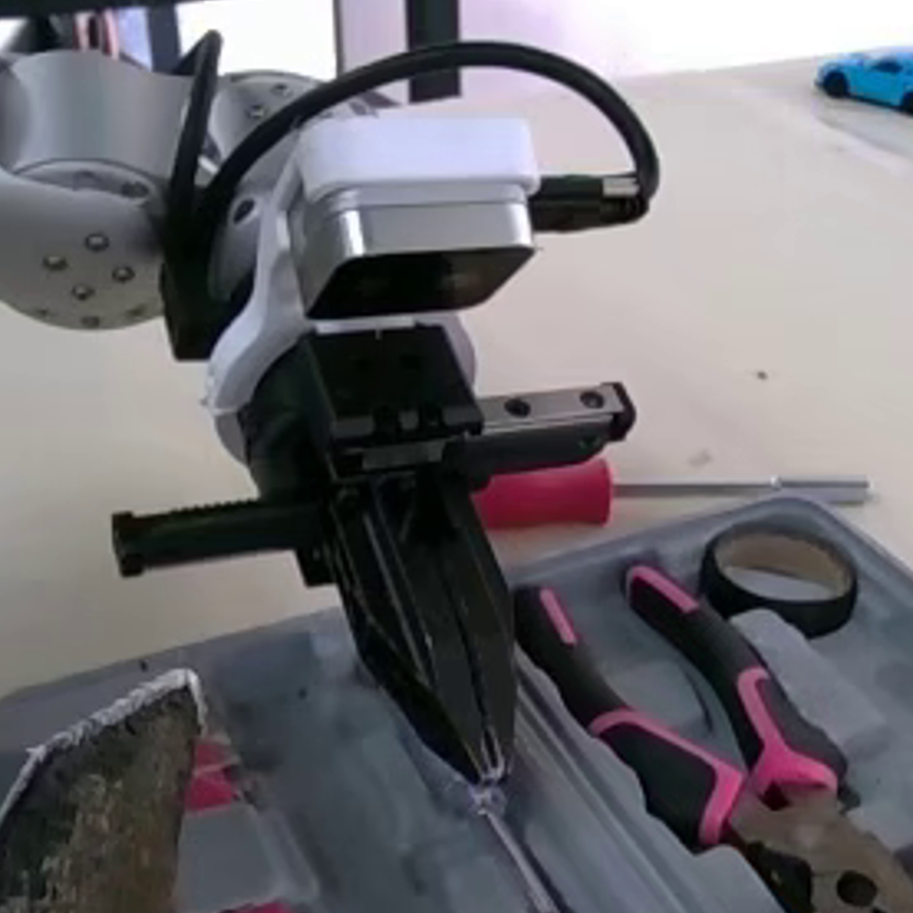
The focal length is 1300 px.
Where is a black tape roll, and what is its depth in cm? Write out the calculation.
Location: (759, 548)
Opposite edges: (703, 556), (856, 595)
Size in pixels = sqrt((856 - 703)^2 + (595 - 556)^2) = 158 px
Real size: about 4.2 cm
Distance = focal length * real size / size in pixels = 1300 * 4.2 / 158 = 34.6 cm
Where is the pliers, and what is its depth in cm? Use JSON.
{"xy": [772, 812], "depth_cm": 28.3}
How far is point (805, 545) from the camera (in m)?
0.365
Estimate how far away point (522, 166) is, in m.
0.249
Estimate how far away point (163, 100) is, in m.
0.314
